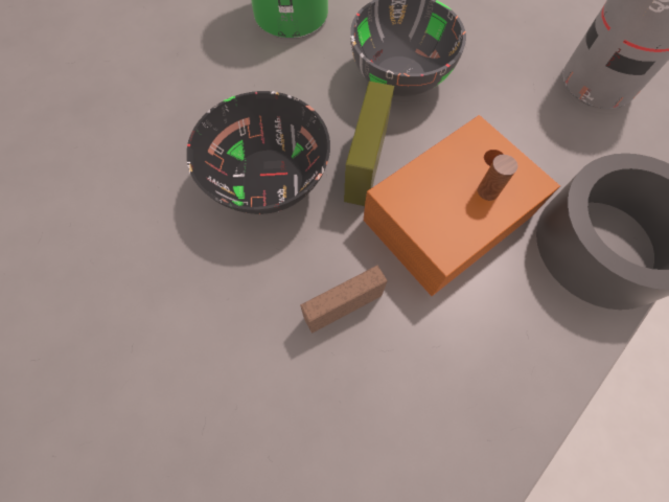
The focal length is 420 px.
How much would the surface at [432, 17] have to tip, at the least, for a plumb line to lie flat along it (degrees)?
12
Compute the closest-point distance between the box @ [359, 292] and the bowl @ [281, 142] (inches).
2.6
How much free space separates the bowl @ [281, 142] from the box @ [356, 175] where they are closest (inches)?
0.5
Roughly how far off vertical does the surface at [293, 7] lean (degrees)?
0
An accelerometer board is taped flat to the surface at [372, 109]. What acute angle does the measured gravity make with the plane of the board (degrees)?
90
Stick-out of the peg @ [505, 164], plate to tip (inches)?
1.3
